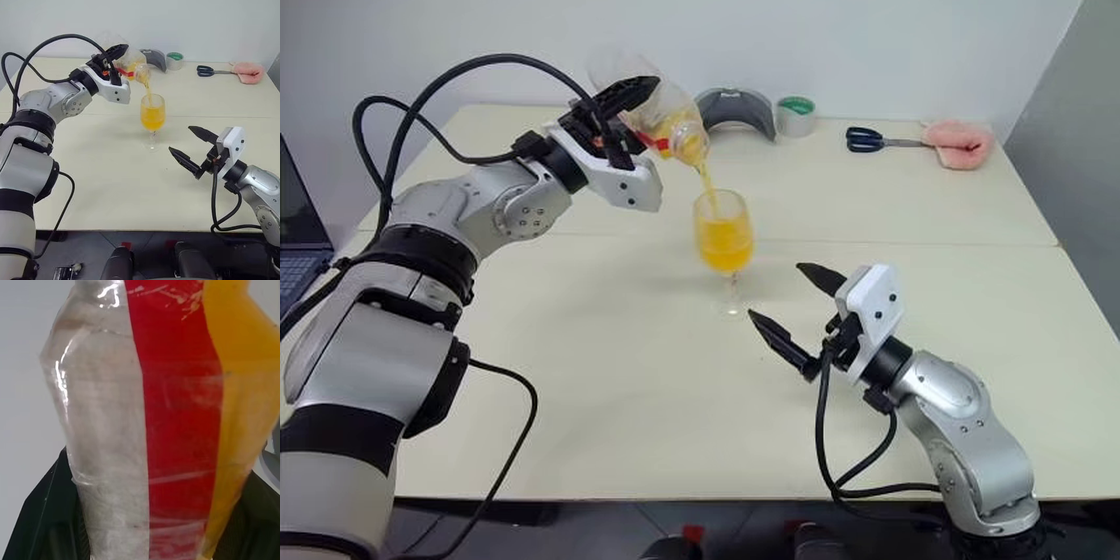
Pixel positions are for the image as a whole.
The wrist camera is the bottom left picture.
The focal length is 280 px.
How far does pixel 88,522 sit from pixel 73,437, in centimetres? 2.2 centimetres.
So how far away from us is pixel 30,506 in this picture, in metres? 0.061 metres.
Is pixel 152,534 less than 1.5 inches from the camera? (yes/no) No.
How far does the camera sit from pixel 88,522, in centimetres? 6.8 centimetres.
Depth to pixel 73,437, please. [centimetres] 6.3 centimetres.
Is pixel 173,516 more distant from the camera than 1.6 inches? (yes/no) Yes.
